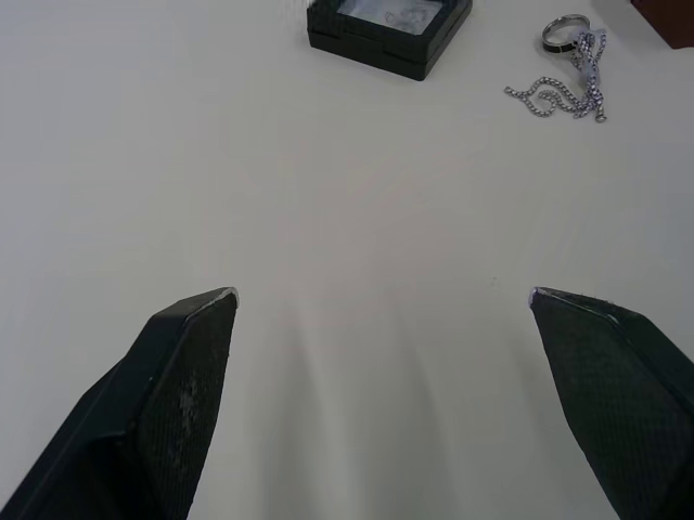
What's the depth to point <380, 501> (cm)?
roughly 12.8 cm
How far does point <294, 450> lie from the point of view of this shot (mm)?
roughly 136 mm
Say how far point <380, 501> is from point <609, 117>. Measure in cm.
roughly 19.5 cm
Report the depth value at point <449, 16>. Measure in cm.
roughly 21.5 cm
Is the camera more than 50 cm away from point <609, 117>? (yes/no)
no
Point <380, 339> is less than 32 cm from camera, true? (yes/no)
yes
